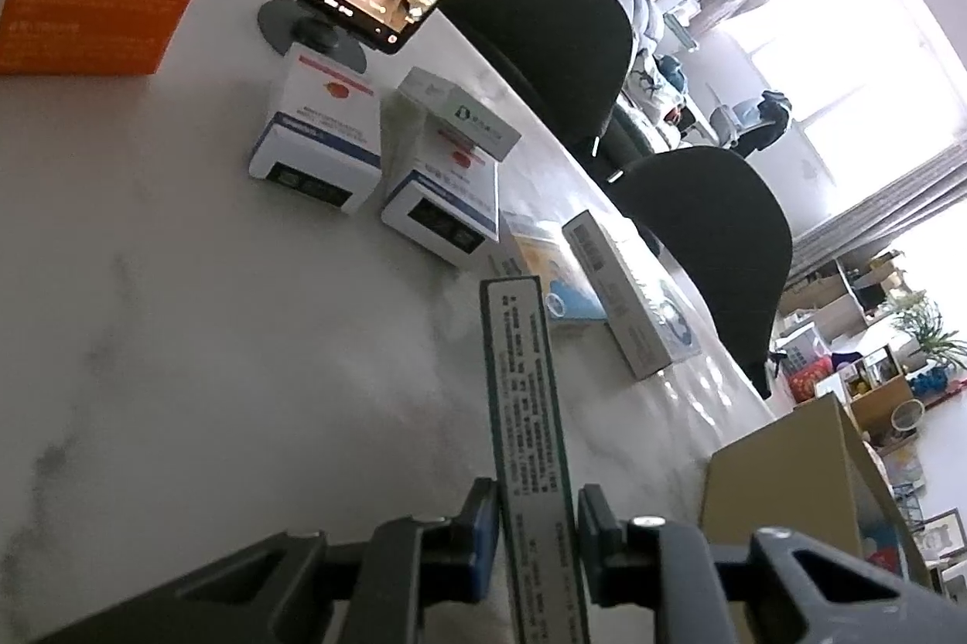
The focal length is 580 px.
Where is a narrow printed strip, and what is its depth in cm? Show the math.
Location: (527, 440)
Edges: (495, 471), (567, 462)
Apparent size = sqrt((567 - 495)**2 + (471 - 462)**2) = 73 px
Actual size ~ 1.7 cm
Depth = focal length * actual size / apparent size = 580 * 1.7 / 73 = 13.5 cm
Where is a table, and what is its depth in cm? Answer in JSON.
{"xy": [148, 268], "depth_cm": 15.9}
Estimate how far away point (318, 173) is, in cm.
22.1
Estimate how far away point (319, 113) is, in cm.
22.0
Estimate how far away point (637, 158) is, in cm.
109.4
